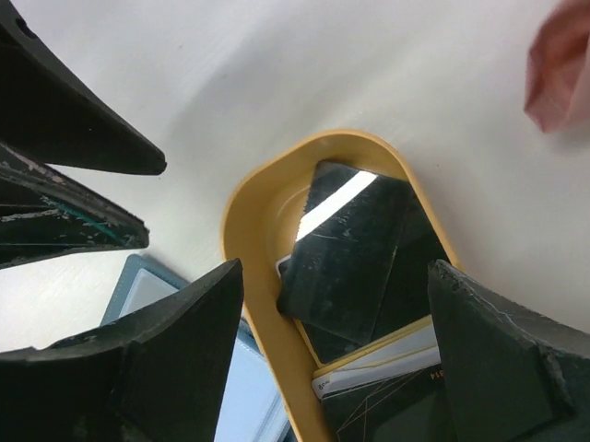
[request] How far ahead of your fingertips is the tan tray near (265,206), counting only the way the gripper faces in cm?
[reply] ~6.3 centimetres
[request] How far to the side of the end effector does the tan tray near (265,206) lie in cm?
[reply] 3.8 centimetres to the left
